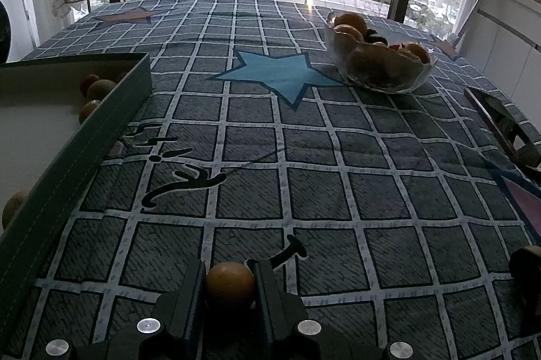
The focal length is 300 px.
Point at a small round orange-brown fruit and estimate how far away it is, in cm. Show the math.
Position in the image: (231, 282)
Edges: (230, 262), (230, 310)
Span in the image = 310 - 262 = 48 px
Physical span ~ 1.8 cm
Depth = focal length * physical span / span in the image = 300 * 1.8 / 48 = 11.2 cm
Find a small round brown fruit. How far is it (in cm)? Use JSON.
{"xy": [101, 87], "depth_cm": 20.3}
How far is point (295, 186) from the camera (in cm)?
16.8
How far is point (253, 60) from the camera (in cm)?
29.4
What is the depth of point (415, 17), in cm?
147.2
